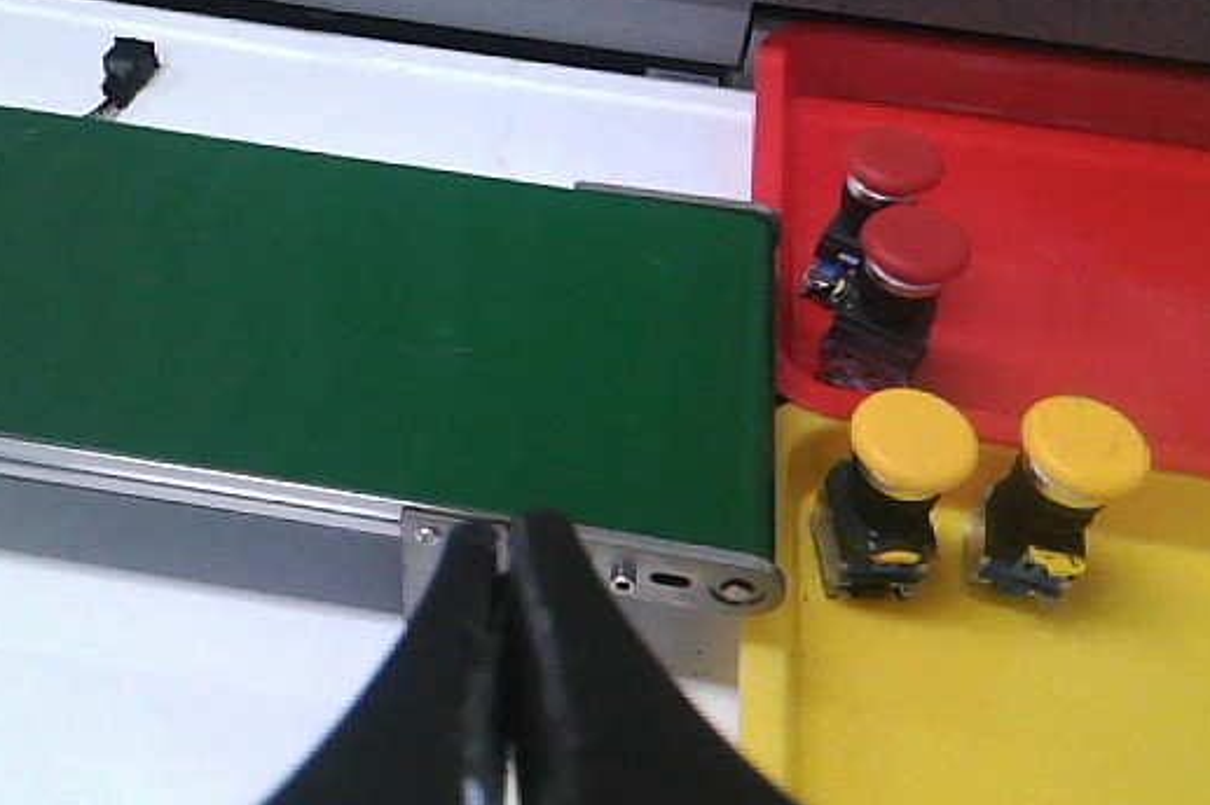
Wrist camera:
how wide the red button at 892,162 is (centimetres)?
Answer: 3.5
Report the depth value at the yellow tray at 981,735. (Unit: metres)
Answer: 0.367
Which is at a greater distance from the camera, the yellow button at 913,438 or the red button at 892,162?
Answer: red button
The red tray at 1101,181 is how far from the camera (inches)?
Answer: 21.9
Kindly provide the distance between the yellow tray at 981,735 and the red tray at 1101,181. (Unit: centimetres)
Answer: 30.4
